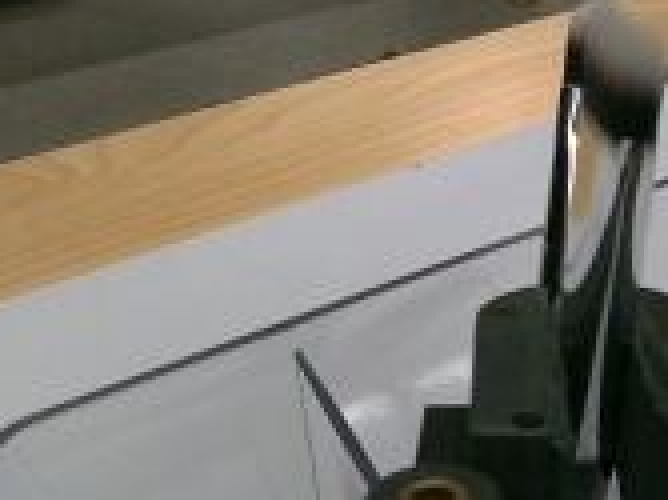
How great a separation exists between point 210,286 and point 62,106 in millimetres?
1266

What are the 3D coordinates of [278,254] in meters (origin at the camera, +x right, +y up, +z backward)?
(-0.016, -0.002, -0.284)

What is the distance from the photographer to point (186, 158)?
357 mm

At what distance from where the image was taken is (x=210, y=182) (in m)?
0.346

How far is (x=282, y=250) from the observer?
28.5cm

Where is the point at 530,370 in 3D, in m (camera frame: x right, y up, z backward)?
(0.020, -0.012, -0.087)

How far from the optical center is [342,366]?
136 mm

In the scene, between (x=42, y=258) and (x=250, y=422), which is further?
(x=42, y=258)

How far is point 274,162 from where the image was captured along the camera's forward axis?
354mm

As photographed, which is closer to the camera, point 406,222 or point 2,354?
point 2,354

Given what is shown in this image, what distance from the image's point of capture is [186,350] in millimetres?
257

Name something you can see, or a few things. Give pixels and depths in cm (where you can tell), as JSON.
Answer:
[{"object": "holder", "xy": [146, 494], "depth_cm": 12.6}, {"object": "makeup brush", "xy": [598, 214]}]

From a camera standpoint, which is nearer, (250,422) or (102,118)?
(250,422)

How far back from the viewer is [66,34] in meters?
1.612

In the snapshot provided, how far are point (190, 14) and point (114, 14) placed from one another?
0.429ft

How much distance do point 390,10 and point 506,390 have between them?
163.3cm

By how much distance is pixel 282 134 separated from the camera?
1.203 feet

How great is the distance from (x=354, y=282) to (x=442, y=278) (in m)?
0.137
